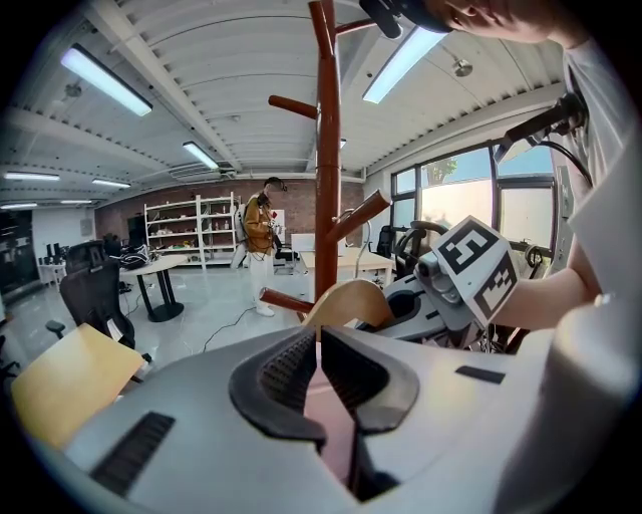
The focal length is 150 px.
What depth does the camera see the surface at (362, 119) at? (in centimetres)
That's 207.7cm.
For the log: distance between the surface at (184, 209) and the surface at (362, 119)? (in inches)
Around 202.8in.
